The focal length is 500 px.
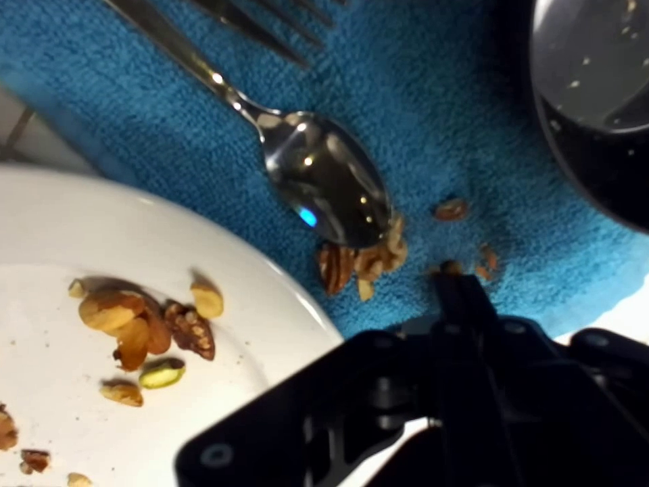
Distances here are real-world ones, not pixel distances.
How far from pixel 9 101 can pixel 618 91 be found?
17.7 cm

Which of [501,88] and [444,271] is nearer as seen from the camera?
[501,88]

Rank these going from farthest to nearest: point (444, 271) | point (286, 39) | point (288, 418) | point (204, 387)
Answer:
1. point (204, 387)
2. point (444, 271)
3. point (286, 39)
4. point (288, 418)

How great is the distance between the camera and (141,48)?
13.9 centimetres

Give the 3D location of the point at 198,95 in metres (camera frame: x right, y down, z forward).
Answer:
(-0.035, -0.042, 0.145)

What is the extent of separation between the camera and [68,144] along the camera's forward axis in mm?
156

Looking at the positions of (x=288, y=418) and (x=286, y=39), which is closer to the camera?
(x=288, y=418)

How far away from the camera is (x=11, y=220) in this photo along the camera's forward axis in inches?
5.92

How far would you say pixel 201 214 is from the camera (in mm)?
163

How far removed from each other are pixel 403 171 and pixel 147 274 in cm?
8.8

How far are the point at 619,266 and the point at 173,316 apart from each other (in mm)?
157

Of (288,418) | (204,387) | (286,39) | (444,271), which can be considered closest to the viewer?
(288,418)

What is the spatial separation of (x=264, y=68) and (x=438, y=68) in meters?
0.049

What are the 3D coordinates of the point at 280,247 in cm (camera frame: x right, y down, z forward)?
(-1.4, 0.1, 16.9)

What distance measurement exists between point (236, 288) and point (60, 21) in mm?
86

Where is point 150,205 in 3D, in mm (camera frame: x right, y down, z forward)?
(-49, -11, 146)

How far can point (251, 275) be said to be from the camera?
0.514 feet

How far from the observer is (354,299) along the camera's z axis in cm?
17.8

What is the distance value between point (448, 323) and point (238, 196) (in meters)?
0.077

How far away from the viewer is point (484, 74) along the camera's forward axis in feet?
0.460

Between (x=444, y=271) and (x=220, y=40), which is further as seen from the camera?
(x=444, y=271)

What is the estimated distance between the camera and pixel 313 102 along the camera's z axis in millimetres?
147

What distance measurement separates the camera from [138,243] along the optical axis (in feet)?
0.507
